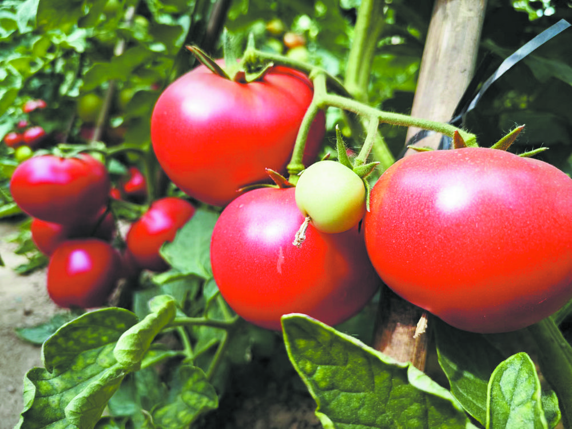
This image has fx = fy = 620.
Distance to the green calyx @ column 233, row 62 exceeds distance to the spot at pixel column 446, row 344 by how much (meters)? About 0.044 m
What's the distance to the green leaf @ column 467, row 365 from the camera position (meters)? About 0.257 m
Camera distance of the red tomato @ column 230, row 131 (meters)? About 0.272 m
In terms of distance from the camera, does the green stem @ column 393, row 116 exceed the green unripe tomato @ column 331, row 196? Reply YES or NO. YES
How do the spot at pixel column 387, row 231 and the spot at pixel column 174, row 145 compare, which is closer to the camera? The spot at pixel column 387, row 231
